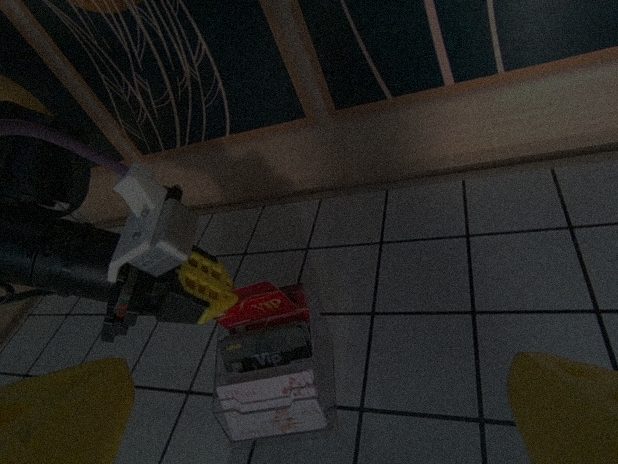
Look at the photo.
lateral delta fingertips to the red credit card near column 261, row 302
4.7cm left
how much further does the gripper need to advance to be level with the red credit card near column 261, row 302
about 22.3cm
